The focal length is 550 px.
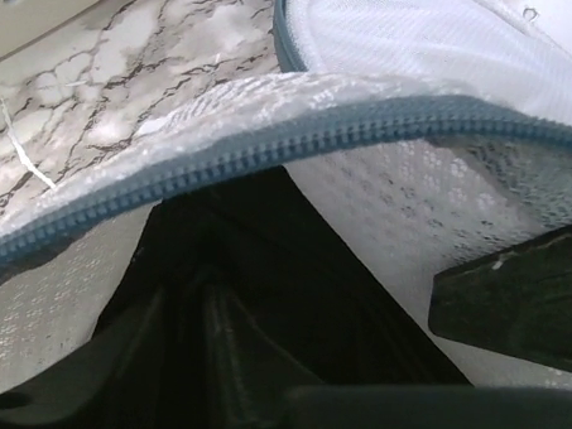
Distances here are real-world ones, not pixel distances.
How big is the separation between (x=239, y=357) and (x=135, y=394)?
0.018 meters

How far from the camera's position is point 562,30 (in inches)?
9.20

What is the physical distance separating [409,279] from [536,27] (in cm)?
17.1

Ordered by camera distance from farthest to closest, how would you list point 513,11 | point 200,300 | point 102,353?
point 513,11 > point 200,300 > point 102,353

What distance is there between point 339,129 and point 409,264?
1.87 inches

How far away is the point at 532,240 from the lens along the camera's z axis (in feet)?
0.253

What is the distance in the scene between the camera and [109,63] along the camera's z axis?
0.625 feet

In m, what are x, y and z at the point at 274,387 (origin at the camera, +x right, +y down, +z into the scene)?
(-0.002, 0.025, 0.080)

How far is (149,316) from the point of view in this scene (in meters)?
0.113

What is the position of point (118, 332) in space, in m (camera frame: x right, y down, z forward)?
(-0.032, 0.023, 0.101)

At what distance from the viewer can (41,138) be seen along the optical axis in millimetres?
181

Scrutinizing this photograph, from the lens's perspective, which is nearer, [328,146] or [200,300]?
[328,146]

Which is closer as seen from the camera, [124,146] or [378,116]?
[378,116]

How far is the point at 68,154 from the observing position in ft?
0.600

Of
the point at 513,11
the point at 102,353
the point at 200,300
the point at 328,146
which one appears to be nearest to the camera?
the point at 328,146

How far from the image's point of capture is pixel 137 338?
0.321 feet

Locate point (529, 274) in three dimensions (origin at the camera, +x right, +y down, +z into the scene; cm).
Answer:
(3.1, 0.8, 7.5)

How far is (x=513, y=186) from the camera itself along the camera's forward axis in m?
0.073

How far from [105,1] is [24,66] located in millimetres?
38

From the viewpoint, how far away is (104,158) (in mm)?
185

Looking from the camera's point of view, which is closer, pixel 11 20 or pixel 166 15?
pixel 11 20

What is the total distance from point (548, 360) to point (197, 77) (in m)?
0.152
